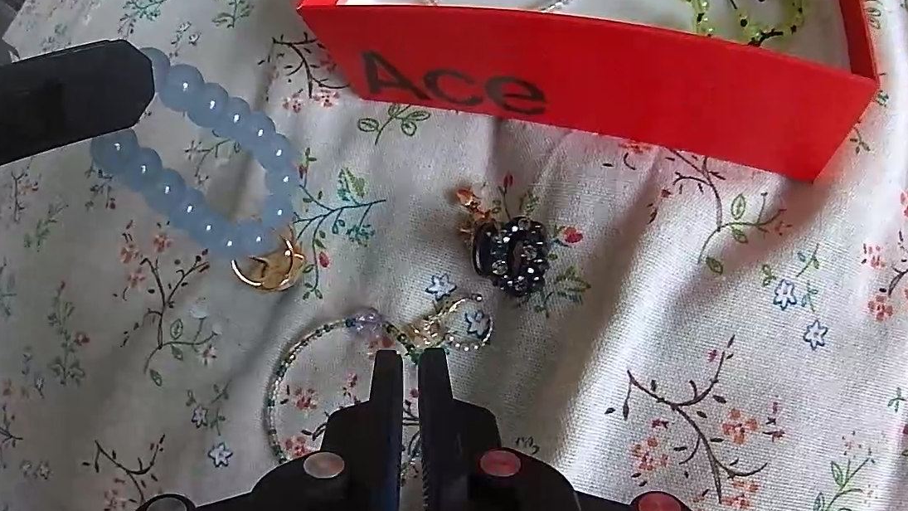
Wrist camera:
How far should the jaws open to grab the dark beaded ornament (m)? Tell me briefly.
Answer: Probably around 0.022 m.
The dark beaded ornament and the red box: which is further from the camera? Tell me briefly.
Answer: The dark beaded ornament is further.
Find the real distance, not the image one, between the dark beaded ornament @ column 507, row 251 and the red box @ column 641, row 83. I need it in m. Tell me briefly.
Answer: Approximately 0.064 m.
